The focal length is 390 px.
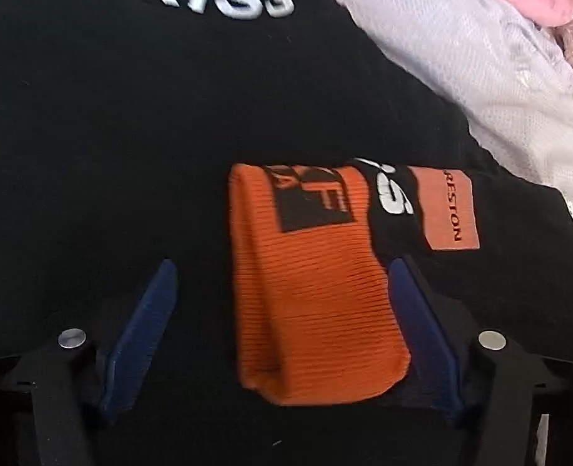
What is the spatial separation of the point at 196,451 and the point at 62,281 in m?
0.062

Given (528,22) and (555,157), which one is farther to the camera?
(528,22)

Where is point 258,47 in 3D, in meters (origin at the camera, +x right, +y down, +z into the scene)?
(-0.012, -0.080, 0.154)

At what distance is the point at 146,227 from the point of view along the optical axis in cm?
11.1

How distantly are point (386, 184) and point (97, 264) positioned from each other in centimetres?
11.0

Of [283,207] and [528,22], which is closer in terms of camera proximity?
[283,207]

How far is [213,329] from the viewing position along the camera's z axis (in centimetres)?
11.5

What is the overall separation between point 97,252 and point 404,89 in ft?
0.572

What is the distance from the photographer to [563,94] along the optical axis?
1.351 feet

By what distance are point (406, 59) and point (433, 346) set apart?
195mm

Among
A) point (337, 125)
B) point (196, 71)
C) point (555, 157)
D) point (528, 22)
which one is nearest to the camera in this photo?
point (196, 71)

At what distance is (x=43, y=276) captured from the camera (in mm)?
90

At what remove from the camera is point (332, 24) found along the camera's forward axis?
17.7 centimetres

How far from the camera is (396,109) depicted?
0.185 meters

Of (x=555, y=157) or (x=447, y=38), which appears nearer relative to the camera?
(x=447, y=38)

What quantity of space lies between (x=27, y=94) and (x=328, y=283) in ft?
0.387

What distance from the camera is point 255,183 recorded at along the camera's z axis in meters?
0.128

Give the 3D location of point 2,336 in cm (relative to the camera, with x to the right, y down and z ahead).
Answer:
(-7.5, 3.1, 8.0)

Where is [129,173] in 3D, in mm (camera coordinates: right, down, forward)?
(-49, -17, 112)

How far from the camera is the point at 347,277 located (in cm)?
13.0

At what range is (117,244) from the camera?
0.344 feet

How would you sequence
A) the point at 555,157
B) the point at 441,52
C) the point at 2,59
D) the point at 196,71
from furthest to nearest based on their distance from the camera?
the point at 555,157
the point at 441,52
the point at 196,71
the point at 2,59

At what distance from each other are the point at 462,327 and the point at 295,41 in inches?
5.66
